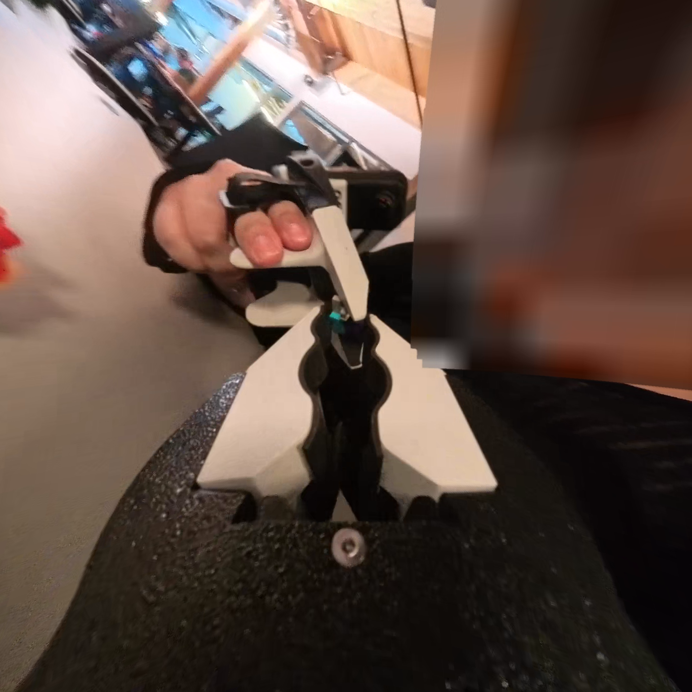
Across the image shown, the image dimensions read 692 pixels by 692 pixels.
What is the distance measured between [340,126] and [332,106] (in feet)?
1.549

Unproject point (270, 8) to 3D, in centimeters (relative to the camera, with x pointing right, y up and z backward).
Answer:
(-109.5, 486.7, -419.1)

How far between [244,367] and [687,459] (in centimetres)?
33.7

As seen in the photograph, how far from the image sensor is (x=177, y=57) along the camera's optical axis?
174.15 inches

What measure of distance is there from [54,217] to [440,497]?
27.1 centimetres

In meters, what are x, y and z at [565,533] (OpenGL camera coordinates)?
(0.042, -0.036, -0.055)

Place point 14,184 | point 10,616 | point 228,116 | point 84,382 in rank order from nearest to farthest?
point 10,616 < point 84,382 < point 14,184 < point 228,116

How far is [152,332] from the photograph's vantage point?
0.189 meters

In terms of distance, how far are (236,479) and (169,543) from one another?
1.5 centimetres

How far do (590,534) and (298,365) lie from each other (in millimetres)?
249

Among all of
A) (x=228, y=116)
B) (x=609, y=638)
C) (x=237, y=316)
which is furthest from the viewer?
(x=228, y=116)

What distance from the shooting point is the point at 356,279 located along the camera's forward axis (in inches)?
5.12

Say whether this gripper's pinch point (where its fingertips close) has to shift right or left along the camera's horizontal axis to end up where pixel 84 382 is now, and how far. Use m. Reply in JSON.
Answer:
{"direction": "left", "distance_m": 0.117}

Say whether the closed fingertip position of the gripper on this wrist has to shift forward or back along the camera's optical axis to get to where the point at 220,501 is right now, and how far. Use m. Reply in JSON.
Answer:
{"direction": "back", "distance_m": 0.092}

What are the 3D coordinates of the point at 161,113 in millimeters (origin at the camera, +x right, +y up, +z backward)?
(-2387, 3012, -3759)

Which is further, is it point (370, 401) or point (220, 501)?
point (370, 401)

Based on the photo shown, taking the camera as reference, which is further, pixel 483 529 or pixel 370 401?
pixel 370 401

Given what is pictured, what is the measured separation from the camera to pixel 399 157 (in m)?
4.105

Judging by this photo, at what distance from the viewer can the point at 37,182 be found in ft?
0.655

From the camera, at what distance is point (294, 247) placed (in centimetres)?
14.1

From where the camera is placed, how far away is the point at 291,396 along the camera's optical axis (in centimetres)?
8.6

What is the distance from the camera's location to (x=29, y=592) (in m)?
0.079

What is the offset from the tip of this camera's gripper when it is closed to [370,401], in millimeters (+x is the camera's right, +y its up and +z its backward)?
(22, -66, -116)

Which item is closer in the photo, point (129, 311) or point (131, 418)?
point (131, 418)

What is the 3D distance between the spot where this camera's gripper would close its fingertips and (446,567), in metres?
0.118

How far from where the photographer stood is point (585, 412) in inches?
9.39

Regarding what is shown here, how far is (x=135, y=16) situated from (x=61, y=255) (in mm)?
2676
